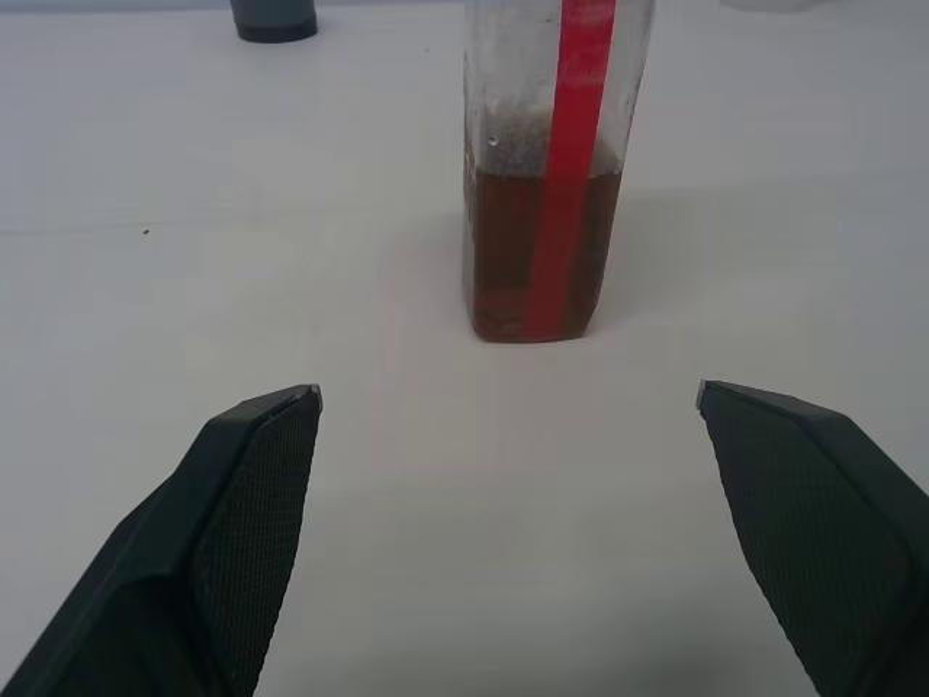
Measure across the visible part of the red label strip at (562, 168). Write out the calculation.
Real span ≈ 1.2 cm
Endpoints: (546, 167), (590, 172)
Apparent span = sqrt((590 - 546)^2 + (172 - 167)^2) = 44 px
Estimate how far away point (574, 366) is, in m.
0.189
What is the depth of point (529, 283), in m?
0.178
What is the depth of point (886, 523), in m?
0.061
